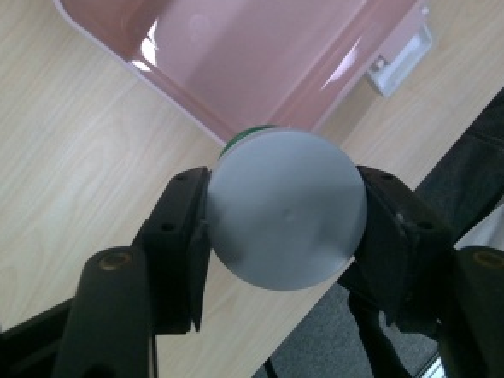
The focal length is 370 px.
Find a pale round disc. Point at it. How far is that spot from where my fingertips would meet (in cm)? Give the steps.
Where the fingertips would meet: pixel (277, 197), depth ≈ 11.4 cm
Pale round disc: pixel (287, 194), depth ≈ 8.6 cm
Ahead = object depth - fingertip depth = 8.6 - 11.4 = -2.8 cm
Right of the fingertips ≈ 0.0 cm
Down from the fingertips ≈ -0.3 cm
Distance = √(ahead² + right² + down²) = √((-2.8)² + 0.0² + (-0.3)²) = 2.8 cm
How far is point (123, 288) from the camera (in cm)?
6.2
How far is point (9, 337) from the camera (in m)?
0.061
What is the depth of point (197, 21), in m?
0.308
